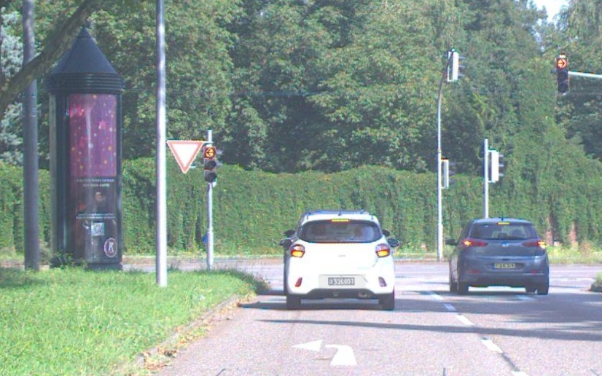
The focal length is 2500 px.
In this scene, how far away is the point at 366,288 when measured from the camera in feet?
124

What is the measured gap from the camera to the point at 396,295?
38303mm

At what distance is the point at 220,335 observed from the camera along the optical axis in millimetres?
29904

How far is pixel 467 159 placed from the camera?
78.6m

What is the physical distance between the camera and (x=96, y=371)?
19.5 metres

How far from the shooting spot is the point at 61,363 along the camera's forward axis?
750 inches
